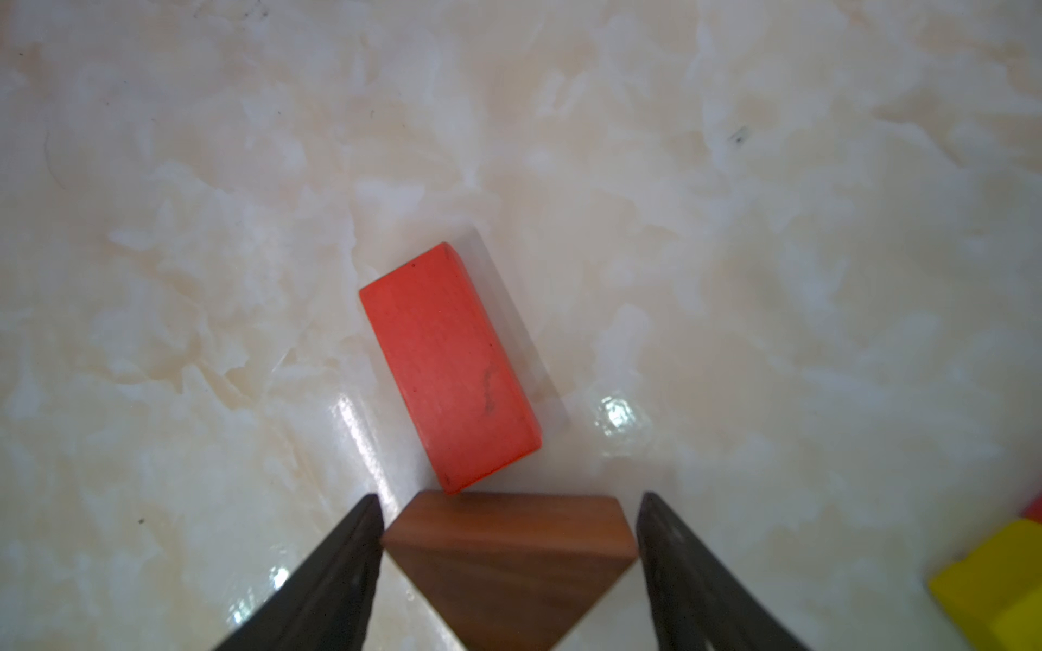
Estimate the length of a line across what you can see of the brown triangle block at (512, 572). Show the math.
Physical size ≈ 4.7 cm
Edge pixels: (401, 569), (621, 575)
Size in pixels = √((621 − 401)² + (575 − 569)²) = 220 px
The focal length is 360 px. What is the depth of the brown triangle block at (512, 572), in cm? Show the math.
Depth = focal length × physical size ÷ size in pixels = 360 × 4.7 ÷ 220 = 7.7 cm
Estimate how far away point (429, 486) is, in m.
0.111
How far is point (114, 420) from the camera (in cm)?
12.3
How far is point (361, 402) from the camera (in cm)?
11.6
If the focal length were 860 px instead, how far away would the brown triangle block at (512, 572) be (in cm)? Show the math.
Depth = focal length × physical size ÷ size in pixels = 860 × 4.7 ÷ 220 = 18.4 cm
